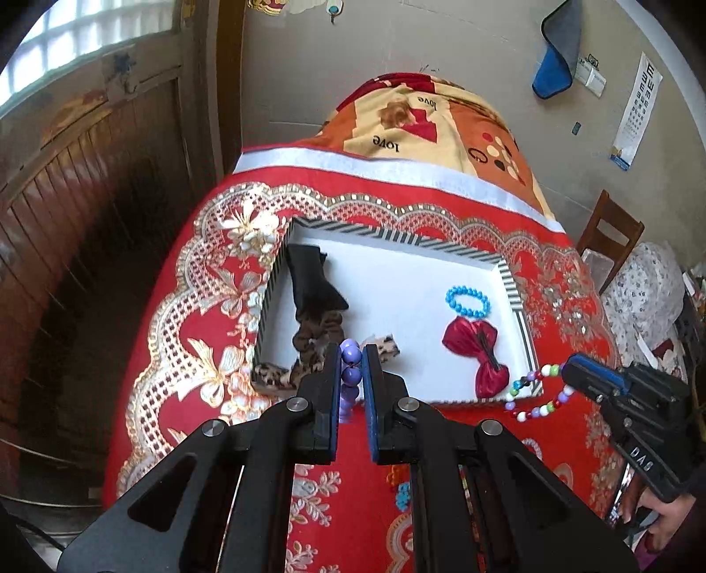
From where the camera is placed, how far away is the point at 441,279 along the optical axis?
1.228 feet

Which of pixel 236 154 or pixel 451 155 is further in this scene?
pixel 236 154

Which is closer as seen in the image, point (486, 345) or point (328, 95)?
point (486, 345)

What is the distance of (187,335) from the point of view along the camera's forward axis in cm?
26.5

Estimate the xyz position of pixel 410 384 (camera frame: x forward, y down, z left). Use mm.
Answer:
(276, 103, -65)

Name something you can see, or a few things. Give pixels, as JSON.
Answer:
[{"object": "eye chart", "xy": [636, 110]}]

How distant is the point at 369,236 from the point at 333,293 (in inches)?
5.03

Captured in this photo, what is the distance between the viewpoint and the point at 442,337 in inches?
12.55

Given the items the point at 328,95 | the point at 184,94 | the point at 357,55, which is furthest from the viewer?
the point at 328,95

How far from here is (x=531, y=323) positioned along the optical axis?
0.362 m

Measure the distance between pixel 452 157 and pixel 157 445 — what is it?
0.620m

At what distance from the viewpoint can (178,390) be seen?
0.227 m

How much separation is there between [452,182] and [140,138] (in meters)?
0.556

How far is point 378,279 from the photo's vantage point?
1.162 feet

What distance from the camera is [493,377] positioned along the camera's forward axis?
0.277 meters

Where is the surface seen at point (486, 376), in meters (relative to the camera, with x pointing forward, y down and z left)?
(0.279, 0.102, -0.160)

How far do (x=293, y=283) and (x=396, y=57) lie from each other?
2.063 feet

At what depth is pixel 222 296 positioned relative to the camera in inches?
11.90
